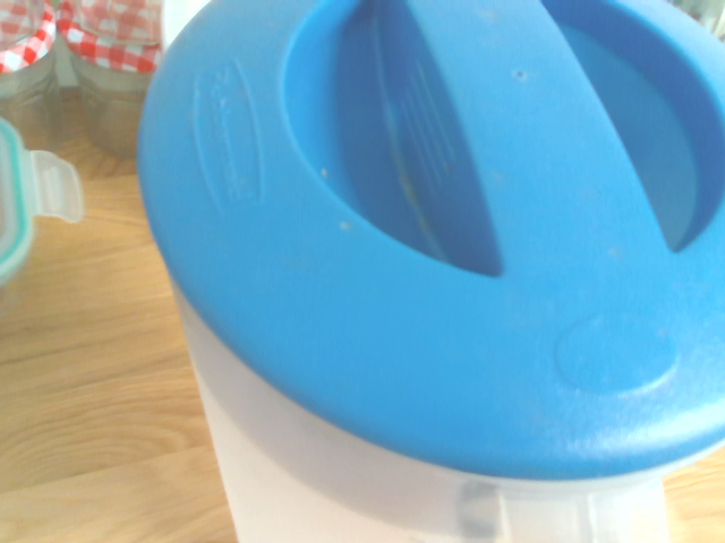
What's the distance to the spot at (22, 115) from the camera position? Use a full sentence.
Looking through the camera, the spot at (22, 115) is about 44.6 cm away.

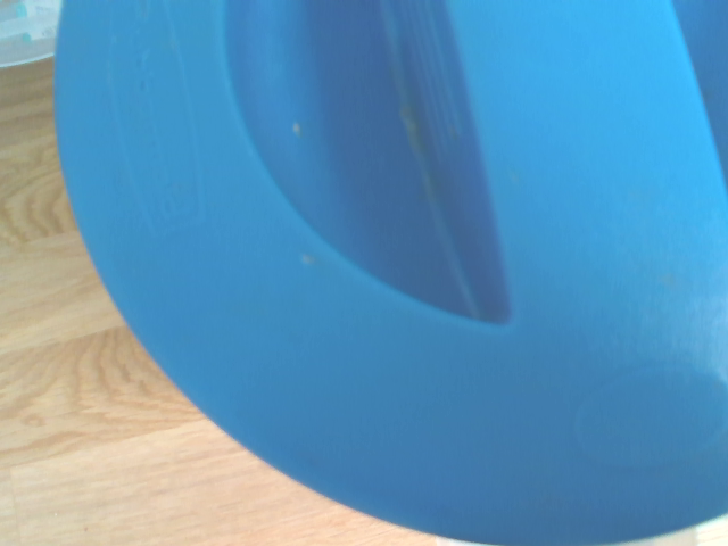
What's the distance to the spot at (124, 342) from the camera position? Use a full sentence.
Looking through the camera, the spot at (124, 342) is about 32.2 cm away.

